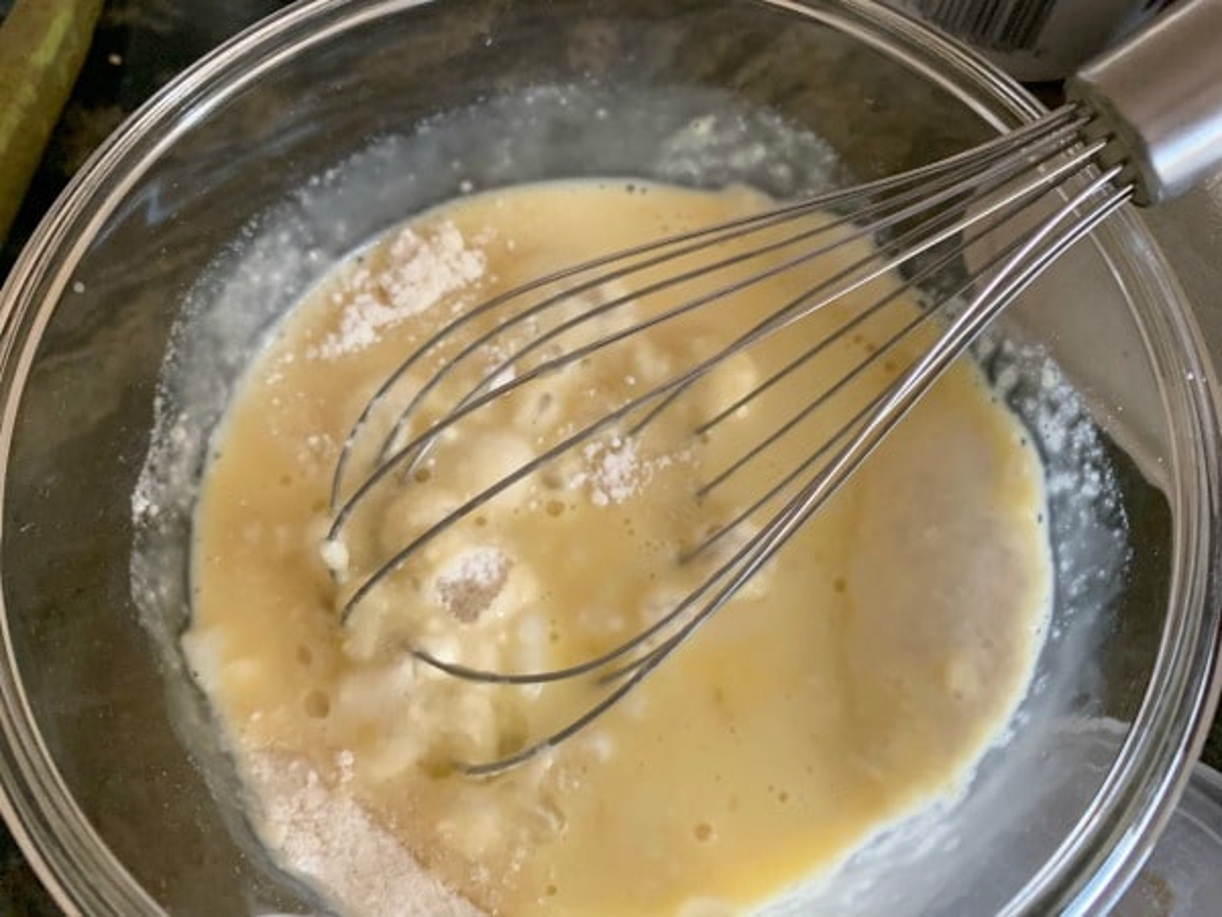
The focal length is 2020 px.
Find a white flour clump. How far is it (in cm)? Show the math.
Pixel: (400, 286)
Edge pixels: (310, 351), (465, 241)
Span in pixels = √((465 - 310)² + (351 - 241)²) = 190 px
Physical span ≈ 3.3 cm
Distance from the camera = focal length × physical span / span in pixels = 2020 × 3.3 / 190 = 35.1 cm
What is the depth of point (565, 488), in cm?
33.4
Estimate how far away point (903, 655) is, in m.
0.33
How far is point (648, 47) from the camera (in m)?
0.36
